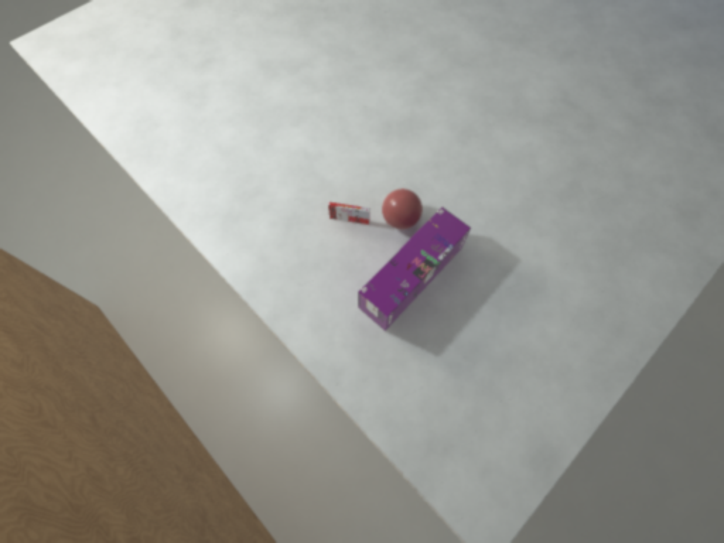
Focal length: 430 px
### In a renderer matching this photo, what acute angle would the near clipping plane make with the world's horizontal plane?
Approximately 24 degrees.

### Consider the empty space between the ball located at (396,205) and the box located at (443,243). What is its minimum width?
Approximately 1.8 centimetres.

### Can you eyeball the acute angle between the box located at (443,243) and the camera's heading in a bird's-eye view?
Approximately 43 degrees.

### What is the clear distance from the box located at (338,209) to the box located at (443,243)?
Approximately 7.4 centimetres.

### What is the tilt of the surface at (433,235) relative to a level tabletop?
Approximately 0 degrees.

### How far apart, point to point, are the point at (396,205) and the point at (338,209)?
Approximately 8.3 centimetres.

